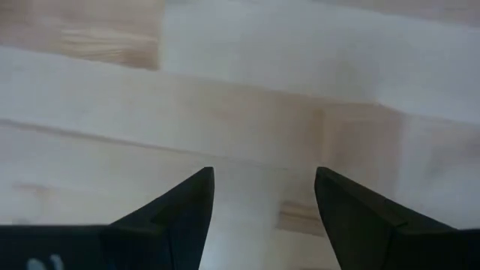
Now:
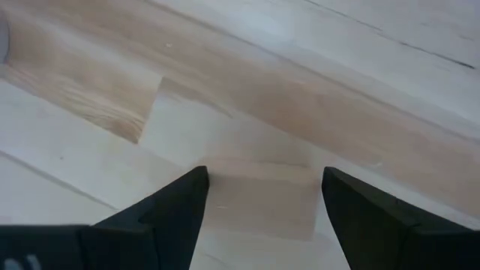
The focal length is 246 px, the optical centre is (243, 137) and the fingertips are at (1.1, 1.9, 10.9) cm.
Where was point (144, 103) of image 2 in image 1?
[151, 21]
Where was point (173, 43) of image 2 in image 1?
out of view
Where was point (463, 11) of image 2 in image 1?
out of view
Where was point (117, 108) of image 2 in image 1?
[123, 36]
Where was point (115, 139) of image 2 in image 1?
[130, 71]
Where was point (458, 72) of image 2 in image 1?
out of view
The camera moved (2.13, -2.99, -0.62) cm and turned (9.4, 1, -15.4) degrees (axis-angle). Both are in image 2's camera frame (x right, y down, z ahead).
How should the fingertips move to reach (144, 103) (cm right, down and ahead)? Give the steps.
Same point in image 1: (151, 21)
Lens distortion: small
With the camera's turn undone = (151, 21) rotated by (-9.4, -1, 15.4) degrees = (179, 47)
Disparity in y = 47 - 103 = -56 px
Pixels from centre = 47 - 137 = -90 px
Depth = (focal length * move down - pixels from centre * move ahead) / disparity = (246 * (-2.99) - (-90) * (-0.62)) / (-56) = (-735.54 - 55.8) / (-56) = -791.34 / (-56) = 14.1 cm
Right of the camera = (x - centre x) * depth / focal length = (144 - 243) * 14.1 / 246 = -5.7 cm
Down from the camera = (y - centre y) * depth / focal length = (103 - 137) * 14.1 / 246 = -1.9 cm
Offset = (right, down, depth) - fingertips = (-5.7, -1.9, 14.1) - (1.1, 1.9, 10.9) = (-6.8, -3.8, 3.2) cm
Between the fingers? no
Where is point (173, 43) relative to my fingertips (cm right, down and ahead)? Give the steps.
Same point in image 1: out of view, so can't triangulate
Estimated depth ≈ 13.2 cm
Right of the camera = (x - centre x) * depth / focal length = (173 - 243) * 13.2 / 246 = -3.8 cm
Down from the camera = (y - centre y) * depth / focal length = (43 - 137) * 13.2 / 246 = -5.0 cm
Offset = (right, down, depth) - fingertips = (-3.8, -5.0, 13.2) - (1.1, 1.9, 10.9) = (-4.9, -6.9, 2.3) cm
Between the fingers? no
